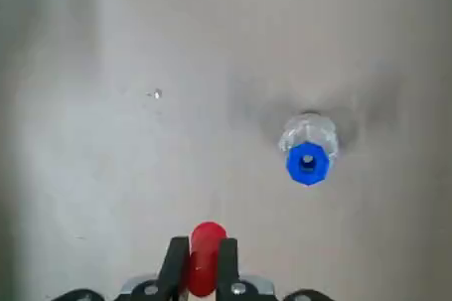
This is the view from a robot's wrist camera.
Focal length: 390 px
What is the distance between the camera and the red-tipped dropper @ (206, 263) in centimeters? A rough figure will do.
about 14 centimetres
